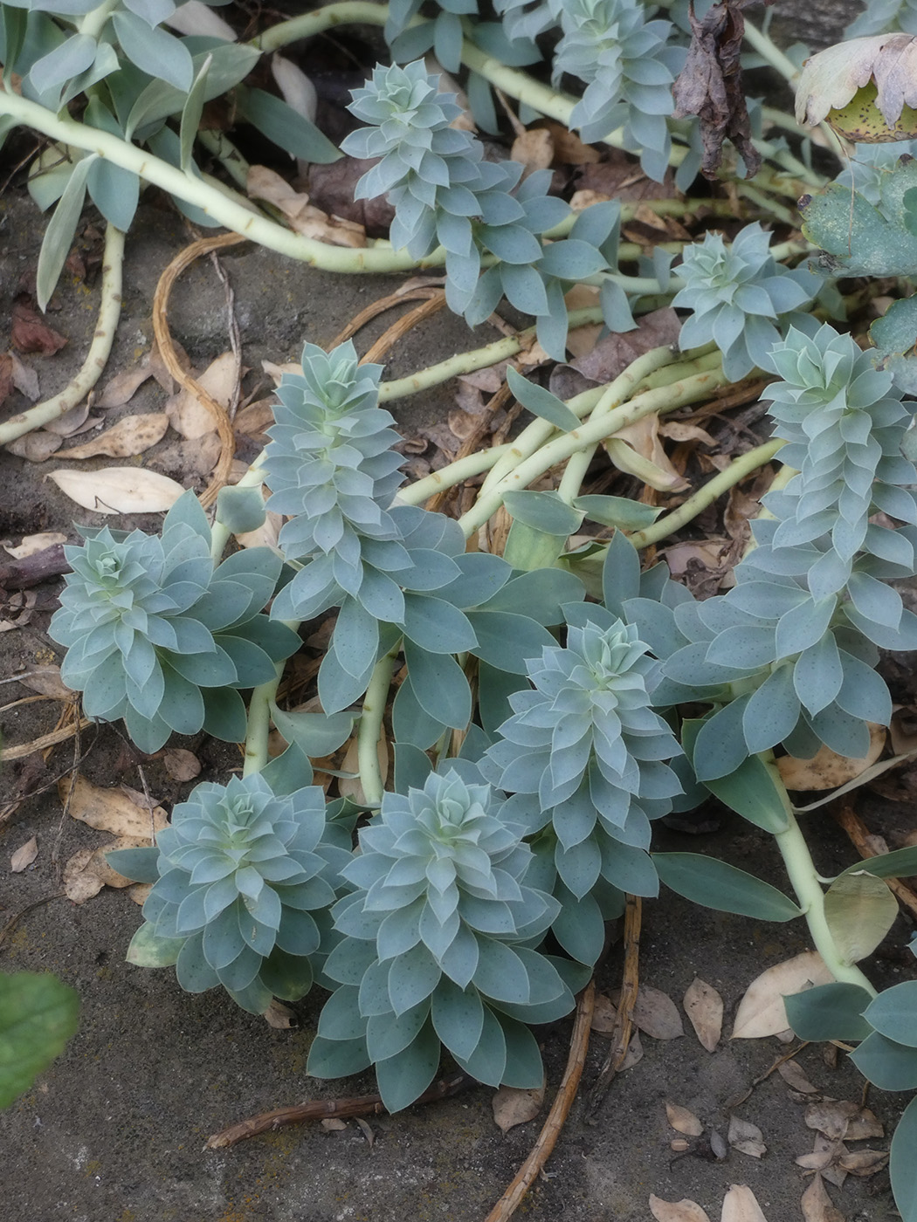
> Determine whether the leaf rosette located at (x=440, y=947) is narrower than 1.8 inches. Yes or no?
no
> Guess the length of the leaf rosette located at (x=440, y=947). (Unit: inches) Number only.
4.5
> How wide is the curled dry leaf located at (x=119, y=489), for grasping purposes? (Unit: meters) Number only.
0.019
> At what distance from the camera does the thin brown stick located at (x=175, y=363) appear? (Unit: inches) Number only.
28.5
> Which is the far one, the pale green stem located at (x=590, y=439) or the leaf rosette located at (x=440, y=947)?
pale green stem
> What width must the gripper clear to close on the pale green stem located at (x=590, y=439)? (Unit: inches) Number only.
0.4
